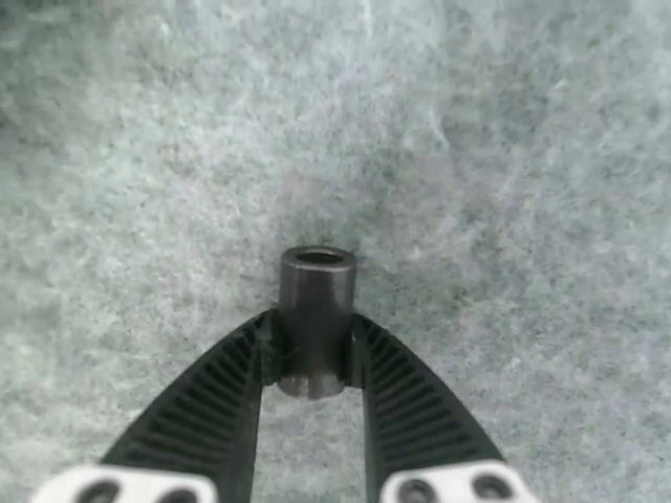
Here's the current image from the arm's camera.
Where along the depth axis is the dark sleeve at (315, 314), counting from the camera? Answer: 11.2 centimeters
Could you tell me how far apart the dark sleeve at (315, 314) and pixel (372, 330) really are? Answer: 1.5 centimeters
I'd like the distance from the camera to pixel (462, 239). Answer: 12.5 centimeters
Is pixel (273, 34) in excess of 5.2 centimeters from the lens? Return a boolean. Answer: True
